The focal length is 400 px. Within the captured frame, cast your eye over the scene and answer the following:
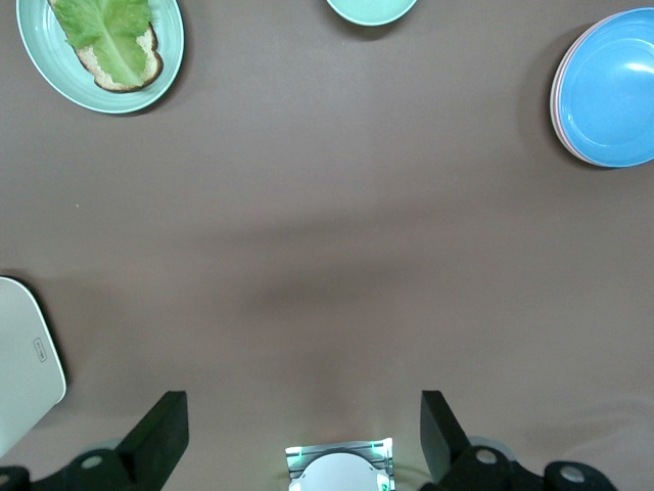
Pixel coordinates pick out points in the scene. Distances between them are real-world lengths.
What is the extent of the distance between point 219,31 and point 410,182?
1.083 feet

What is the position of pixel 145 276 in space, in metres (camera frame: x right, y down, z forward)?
(-0.285, 0.041, 0.609)

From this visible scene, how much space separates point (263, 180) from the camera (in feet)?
1.88

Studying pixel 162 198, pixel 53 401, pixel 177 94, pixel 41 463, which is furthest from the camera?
pixel 41 463

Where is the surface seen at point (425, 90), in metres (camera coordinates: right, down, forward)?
(0.132, -0.221, 0.546)

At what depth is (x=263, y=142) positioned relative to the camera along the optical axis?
1.829ft

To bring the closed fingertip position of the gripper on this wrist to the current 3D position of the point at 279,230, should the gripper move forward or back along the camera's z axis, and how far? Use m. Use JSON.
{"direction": "forward", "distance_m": 0.431}

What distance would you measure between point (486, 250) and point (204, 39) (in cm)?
50.5

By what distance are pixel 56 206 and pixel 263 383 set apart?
16.48 inches

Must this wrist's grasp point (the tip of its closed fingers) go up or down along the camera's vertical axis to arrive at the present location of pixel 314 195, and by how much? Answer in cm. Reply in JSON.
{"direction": "up", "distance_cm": 14.1}

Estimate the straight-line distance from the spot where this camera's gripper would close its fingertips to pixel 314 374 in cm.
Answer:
52.9

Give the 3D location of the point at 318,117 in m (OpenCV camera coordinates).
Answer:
(-0.017, -0.185, 0.551)

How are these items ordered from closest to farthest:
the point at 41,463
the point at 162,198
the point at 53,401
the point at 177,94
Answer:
1. the point at 177,94
2. the point at 162,198
3. the point at 53,401
4. the point at 41,463

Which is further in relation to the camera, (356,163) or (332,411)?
(332,411)

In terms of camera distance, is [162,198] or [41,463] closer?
[162,198]

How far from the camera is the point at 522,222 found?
0.61 metres

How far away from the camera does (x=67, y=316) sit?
0.62 metres

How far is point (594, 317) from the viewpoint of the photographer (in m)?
0.66

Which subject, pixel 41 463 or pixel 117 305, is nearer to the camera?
pixel 117 305

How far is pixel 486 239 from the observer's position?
0.61 meters

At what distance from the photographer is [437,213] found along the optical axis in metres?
0.60

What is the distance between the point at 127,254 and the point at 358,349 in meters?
0.39

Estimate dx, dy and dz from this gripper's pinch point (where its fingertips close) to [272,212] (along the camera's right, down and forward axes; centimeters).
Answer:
(-7.5, -11.8, 42.2)

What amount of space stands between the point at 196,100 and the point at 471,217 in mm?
431

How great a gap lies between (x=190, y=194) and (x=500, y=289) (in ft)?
1.65

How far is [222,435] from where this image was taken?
2.300 feet

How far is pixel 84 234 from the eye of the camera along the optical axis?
1.924ft
